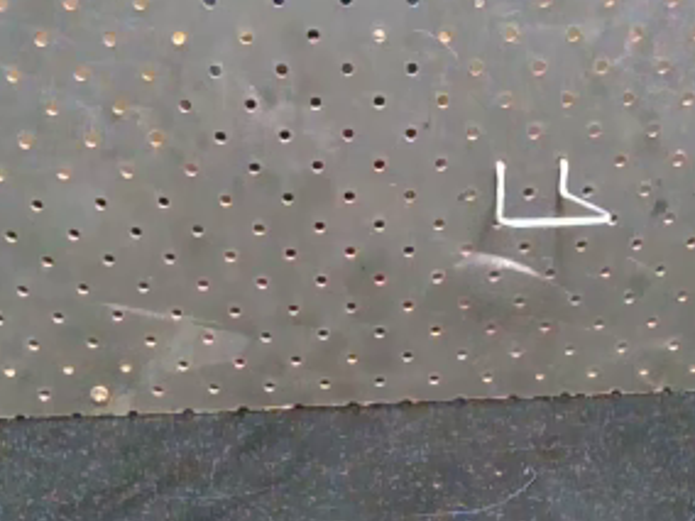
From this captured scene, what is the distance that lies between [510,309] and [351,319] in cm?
7.3

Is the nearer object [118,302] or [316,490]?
[316,490]

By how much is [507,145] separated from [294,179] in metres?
0.090

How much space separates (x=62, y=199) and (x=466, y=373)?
0.195m

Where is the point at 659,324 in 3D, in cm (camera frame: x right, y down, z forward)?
(14.8, 3.0, 37.0)

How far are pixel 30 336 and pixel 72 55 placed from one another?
0.126 m

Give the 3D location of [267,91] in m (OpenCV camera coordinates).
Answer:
(-0.031, -0.066, 0.322)

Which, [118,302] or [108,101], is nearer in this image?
[108,101]

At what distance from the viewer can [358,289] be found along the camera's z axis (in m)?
0.355

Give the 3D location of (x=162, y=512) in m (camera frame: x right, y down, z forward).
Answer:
(-0.074, 0.102, 0.316)

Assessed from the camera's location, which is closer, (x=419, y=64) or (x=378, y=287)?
(x=419, y=64)

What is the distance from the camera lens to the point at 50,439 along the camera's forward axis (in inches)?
14.11

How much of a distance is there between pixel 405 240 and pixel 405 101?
0.060 meters

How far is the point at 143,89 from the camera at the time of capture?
1.047ft

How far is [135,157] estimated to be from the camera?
12.94 inches

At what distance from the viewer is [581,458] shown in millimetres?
340

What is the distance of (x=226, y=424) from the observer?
366mm

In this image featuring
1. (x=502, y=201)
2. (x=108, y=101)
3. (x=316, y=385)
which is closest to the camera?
(x=108, y=101)

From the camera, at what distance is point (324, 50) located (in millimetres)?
317

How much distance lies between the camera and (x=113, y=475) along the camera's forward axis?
33.5 centimetres

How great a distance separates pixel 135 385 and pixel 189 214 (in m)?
0.088

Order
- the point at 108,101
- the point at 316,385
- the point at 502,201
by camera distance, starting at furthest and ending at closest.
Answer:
the point at 316,385, the point at 502,201, the point at 108,101

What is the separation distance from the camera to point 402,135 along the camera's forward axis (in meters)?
0.330
